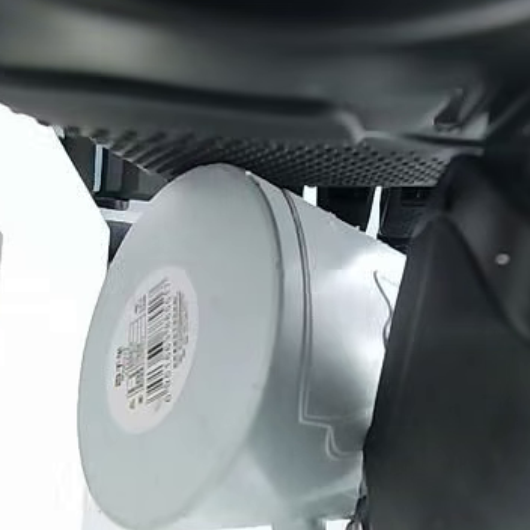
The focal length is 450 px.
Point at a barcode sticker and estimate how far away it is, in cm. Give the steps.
Position in the image: (154, 339)
Opposite edges: (129, 430), (176, 268)
Size in the image = sqrt((176 - 129)^2 + (430 - 268)^2) = 169 px
Actual size: about 3.2 cm
Distance = focal length * actual size / size in the image = 450 * 3.2 / 169 = 8.5 cm
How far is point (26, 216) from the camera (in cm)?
47.4
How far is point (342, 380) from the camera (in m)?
0.070
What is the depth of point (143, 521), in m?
0.075
